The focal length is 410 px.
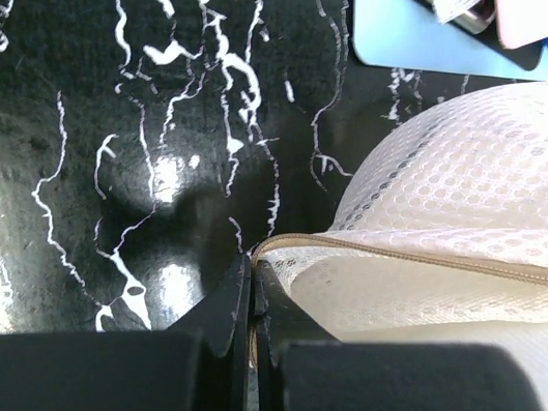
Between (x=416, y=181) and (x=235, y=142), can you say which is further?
(x=235, y=142)

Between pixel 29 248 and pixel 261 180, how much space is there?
10.7 cm

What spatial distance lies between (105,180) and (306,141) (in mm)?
100

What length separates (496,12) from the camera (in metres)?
0.227

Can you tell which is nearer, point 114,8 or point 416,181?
point 416,181

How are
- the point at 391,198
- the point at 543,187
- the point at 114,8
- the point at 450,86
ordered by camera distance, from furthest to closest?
the point at 450,86, the point at 114,8, the point at 391,198, the point at 543,187

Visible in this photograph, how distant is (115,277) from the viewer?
17.8 centimetres

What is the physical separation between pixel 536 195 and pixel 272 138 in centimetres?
11.6

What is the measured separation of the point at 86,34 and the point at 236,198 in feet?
0.309

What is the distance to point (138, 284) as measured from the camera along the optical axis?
18.3 centimetres

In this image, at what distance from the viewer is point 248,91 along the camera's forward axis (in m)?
0.192

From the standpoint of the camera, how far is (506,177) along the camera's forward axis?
12.6 centimetres

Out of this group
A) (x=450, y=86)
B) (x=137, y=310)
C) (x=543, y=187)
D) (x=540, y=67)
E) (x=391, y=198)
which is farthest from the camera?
(x=540, y=67)

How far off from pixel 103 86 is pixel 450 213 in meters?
0.141

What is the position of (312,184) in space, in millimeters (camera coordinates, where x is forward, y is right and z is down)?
(216, 20, -11)

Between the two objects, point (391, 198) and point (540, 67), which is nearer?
point (391, 198)

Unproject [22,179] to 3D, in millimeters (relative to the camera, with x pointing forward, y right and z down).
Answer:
(157, -100, -10)

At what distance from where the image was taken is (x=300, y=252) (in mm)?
135

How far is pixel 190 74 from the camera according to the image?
17.9cm

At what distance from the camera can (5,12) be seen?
147 millimetres

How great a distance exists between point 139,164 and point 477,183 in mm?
132

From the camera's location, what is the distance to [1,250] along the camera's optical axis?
0.157 metres

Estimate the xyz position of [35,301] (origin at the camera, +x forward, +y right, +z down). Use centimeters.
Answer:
(16.5, -10.1, 4.1)
